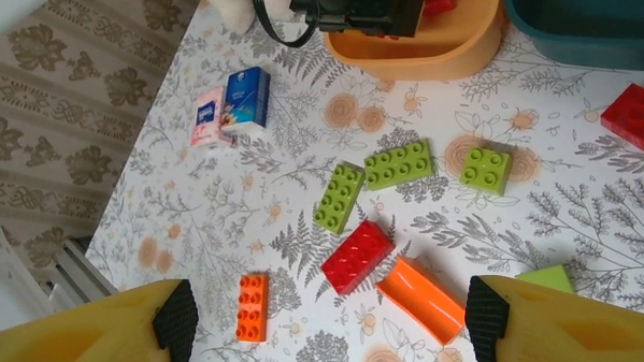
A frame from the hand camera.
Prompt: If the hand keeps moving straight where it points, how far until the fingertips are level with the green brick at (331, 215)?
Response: ~26.7 centimetres

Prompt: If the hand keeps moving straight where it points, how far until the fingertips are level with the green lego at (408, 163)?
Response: ~26.4 centimetres

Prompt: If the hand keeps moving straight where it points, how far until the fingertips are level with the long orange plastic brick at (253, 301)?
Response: ~24.6 centimetres

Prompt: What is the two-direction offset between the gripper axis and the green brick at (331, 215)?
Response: Right 0.6 centimetres, down 16.9 centimetres

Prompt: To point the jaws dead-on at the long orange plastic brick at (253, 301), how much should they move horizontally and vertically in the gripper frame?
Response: Left 7.4 centimetres, down 25.9 centimetres

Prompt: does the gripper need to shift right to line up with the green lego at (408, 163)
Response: Yes

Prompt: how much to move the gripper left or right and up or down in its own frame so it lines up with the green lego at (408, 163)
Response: Right 7.4 centimetres, down 11.0 centimetres

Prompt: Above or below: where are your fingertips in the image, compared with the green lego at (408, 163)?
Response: Below

